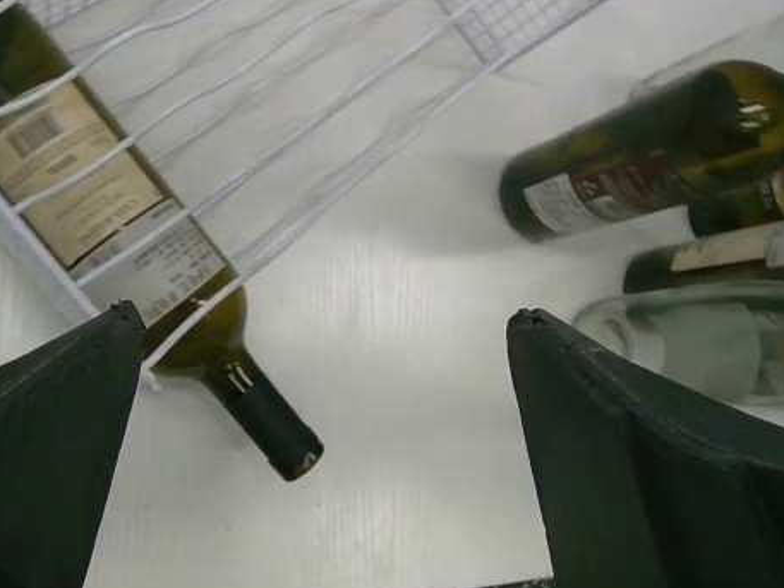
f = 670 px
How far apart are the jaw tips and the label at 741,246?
0.426 metres
